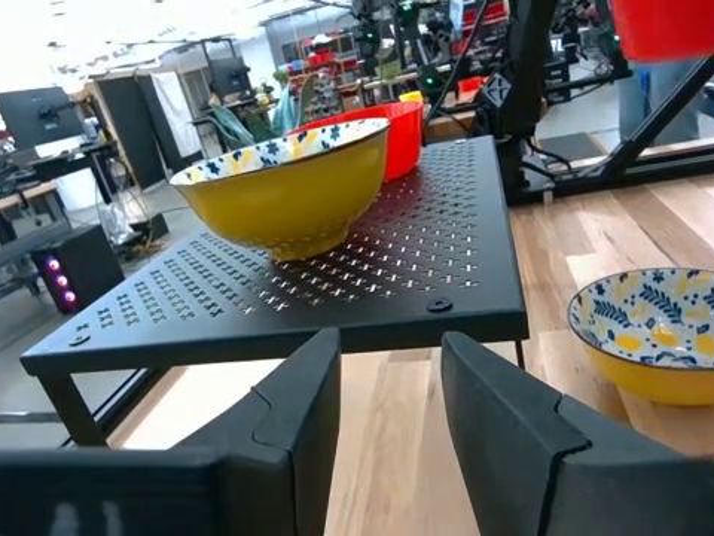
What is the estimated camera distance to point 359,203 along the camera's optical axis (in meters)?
0.251

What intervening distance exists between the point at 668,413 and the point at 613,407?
0.031 metres

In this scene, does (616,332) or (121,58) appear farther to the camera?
(121,58)

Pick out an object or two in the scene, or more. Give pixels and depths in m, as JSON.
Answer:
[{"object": "yellow-sided patterned bowl", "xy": [286, 179], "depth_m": 0.222}, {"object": "rack", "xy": [310, 276], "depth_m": 0.238}]

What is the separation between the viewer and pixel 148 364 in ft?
0.678

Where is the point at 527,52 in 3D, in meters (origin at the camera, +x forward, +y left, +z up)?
(0.603, -0.213, 0.269)

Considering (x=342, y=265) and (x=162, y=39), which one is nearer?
(x=342, y=265)

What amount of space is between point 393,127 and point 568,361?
22.7 cm

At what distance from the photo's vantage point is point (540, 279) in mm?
512

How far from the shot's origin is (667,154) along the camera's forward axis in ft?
2.527

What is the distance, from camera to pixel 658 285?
13.90 inches

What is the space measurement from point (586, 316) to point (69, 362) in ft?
1.080

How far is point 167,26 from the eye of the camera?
414.8 centimetres

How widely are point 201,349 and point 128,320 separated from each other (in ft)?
0.206

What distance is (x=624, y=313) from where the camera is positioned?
36.1 cm

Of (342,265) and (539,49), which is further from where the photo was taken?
(539,49)

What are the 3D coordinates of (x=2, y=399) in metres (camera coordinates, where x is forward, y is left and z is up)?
(2.587, 1.934, -0.718)

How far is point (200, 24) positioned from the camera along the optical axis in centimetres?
417.6
